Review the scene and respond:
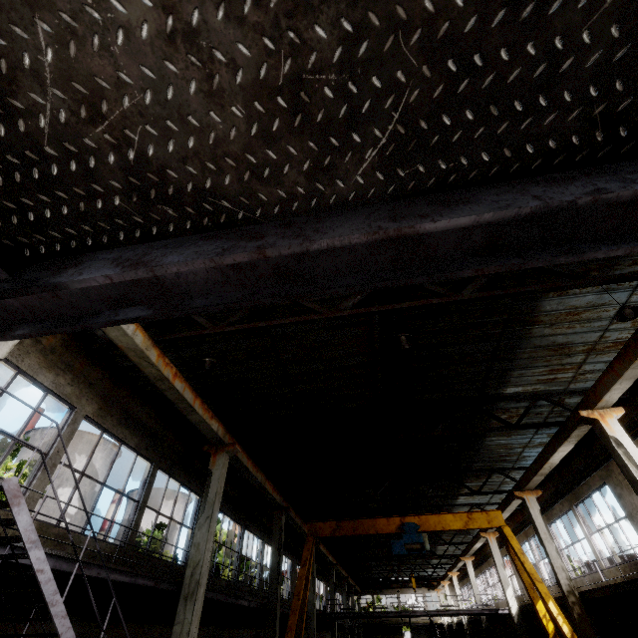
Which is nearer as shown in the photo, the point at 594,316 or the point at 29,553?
the point at 29,553

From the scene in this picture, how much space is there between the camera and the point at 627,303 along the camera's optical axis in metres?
9.11

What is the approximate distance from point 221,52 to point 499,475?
76.7ft

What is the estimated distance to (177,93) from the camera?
87 cm

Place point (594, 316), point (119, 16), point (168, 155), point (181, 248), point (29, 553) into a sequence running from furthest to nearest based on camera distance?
point (594, 316), point (29, 553), point (181, 248), point (168, 155), point (119, 16)

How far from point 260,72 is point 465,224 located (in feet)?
2.32

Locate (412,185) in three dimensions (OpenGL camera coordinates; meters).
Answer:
(0.31, 0.44, -1.05)

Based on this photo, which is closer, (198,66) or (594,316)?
(198,66)

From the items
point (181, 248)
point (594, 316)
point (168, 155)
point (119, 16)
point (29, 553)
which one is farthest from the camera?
point (594, 316)

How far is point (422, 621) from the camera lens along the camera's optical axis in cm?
4941

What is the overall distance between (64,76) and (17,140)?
27 centimetres

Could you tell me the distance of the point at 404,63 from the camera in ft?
2.71

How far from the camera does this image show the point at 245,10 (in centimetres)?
75

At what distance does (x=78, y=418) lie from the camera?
9.00 metres

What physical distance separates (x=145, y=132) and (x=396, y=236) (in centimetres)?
80

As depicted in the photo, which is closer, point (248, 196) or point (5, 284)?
point (248, 196)

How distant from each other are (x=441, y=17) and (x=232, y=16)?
1.64 feet

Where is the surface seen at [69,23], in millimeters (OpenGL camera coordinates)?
(-599, 708, -765)

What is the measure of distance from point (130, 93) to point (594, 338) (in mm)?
13236

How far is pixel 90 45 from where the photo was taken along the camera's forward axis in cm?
79

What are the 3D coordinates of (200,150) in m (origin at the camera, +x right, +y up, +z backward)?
(-0.36, 0.51, -0.97)

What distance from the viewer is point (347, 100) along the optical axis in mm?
883

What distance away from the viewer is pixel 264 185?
3.43 ft
